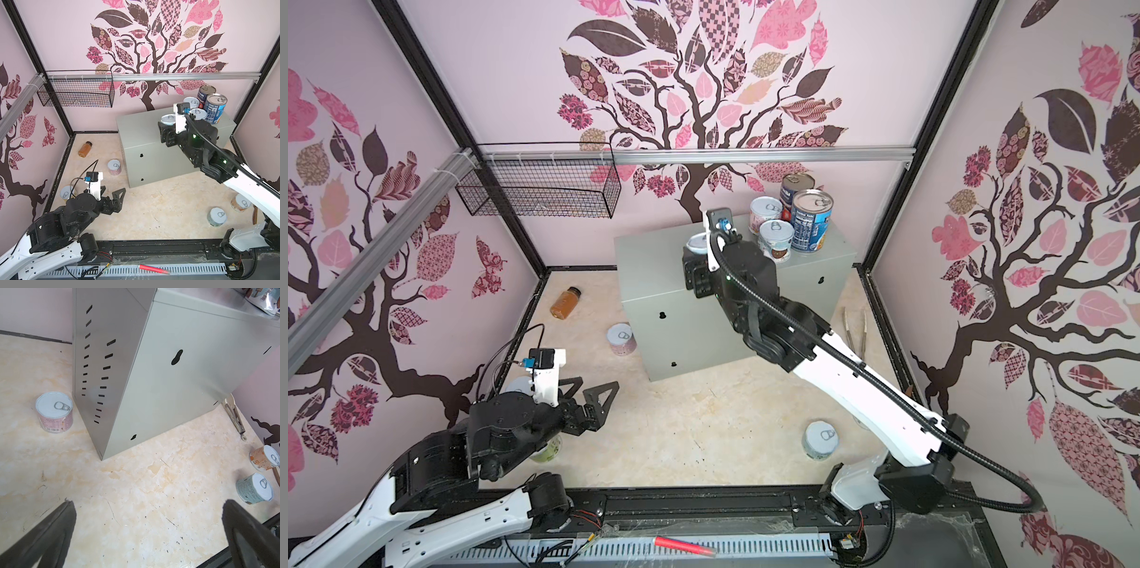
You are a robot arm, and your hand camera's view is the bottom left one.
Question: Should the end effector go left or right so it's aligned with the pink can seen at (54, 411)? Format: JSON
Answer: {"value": "left"}

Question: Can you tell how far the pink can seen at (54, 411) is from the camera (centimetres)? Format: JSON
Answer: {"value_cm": 35.3}

